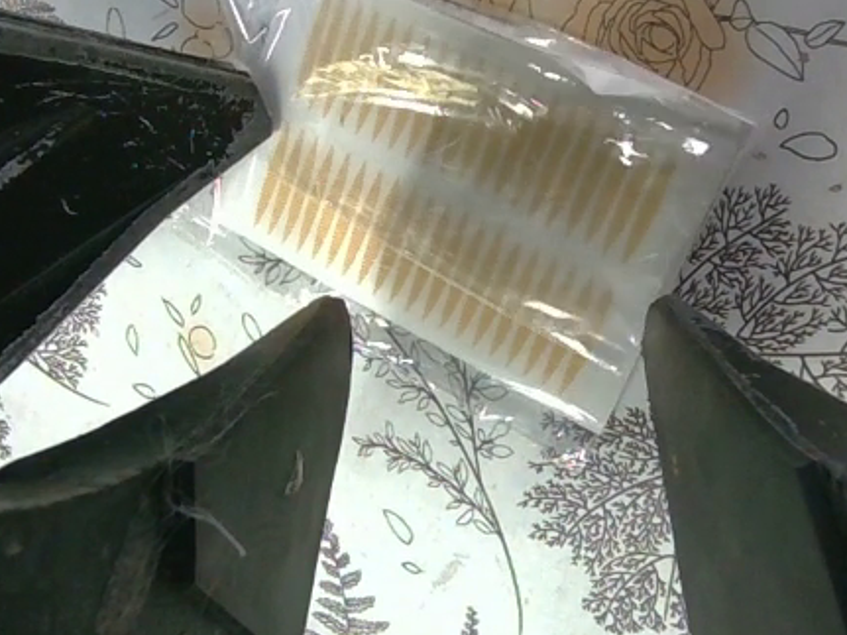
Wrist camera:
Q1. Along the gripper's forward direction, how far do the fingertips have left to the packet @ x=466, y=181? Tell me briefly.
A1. To be level with the packet @ x=466, y=181, the gripper must still advance 2.4 cm.

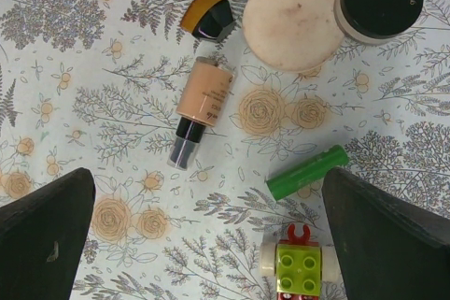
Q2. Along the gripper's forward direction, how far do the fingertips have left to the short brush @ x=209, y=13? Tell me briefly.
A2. To be level with the short brush @ x=209, y=13, the gripper must still advance 21.6 cm.

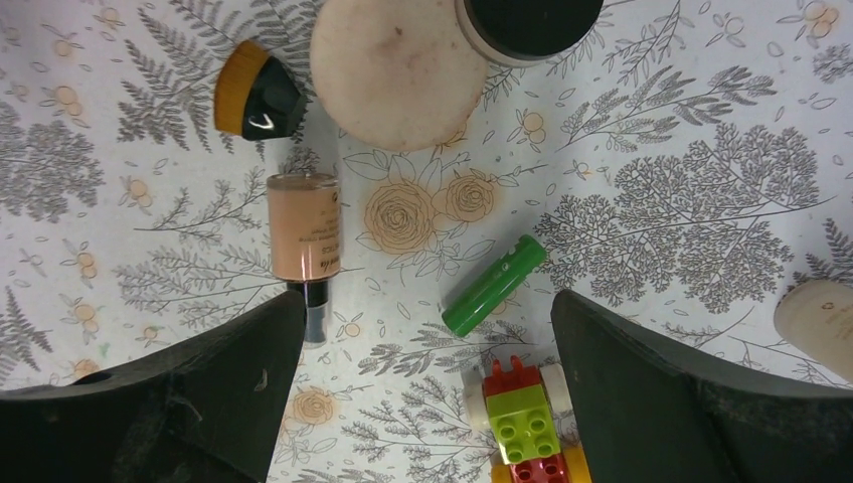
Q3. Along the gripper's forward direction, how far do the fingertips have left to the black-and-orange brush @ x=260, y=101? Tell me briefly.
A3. To be level with the black-and-orange brush @ x=260, y=101, the gripper must still advance 10.7 cm.

